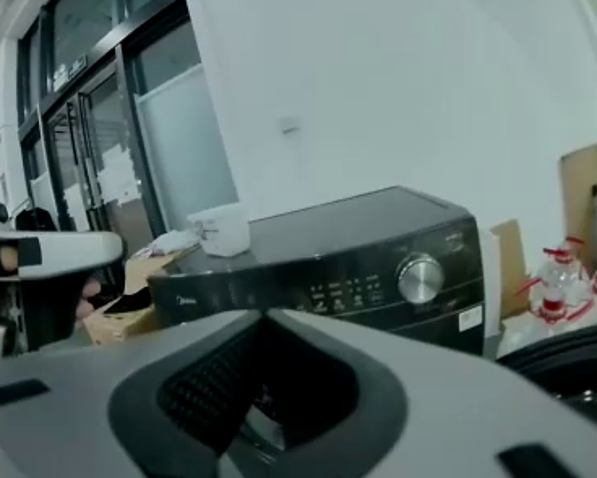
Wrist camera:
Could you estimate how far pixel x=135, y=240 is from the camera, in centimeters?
201.3cm
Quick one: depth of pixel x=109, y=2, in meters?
1.302m
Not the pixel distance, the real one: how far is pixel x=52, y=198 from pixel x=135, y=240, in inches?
62.6in
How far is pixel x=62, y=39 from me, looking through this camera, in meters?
1.522m
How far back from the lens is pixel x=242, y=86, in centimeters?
110.9cm
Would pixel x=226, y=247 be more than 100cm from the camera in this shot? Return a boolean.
False
